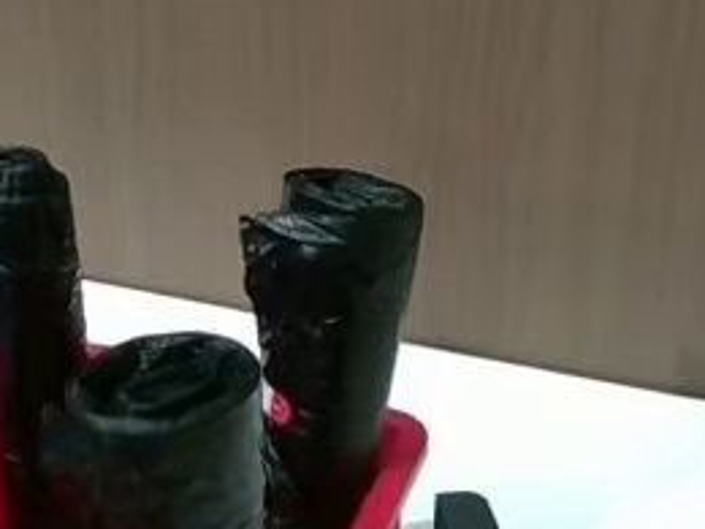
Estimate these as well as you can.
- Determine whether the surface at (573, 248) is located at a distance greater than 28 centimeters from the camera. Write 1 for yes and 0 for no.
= 1
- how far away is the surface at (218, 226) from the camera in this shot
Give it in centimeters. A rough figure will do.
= 59
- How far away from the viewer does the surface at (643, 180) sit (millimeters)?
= 494
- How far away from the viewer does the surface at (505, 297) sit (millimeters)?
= 545
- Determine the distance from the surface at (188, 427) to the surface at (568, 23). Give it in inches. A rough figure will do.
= 12
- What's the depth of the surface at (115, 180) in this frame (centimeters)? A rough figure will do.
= 59
